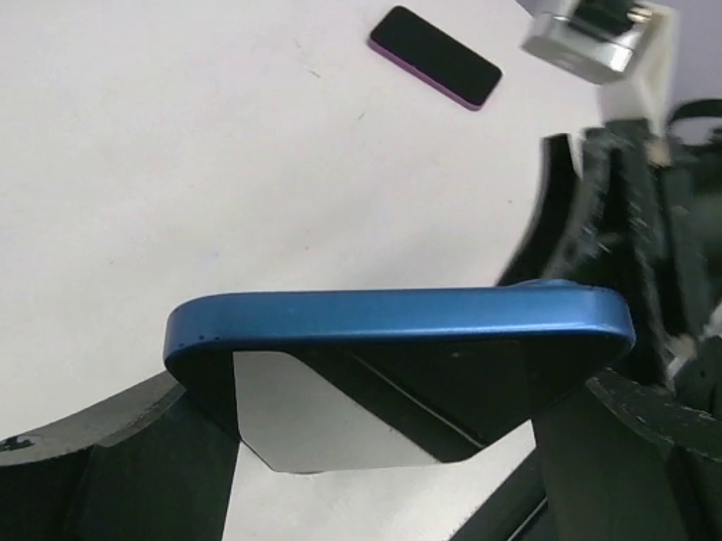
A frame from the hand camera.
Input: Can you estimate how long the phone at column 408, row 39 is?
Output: 14.5 cm
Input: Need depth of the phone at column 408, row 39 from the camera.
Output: 60.2 cm
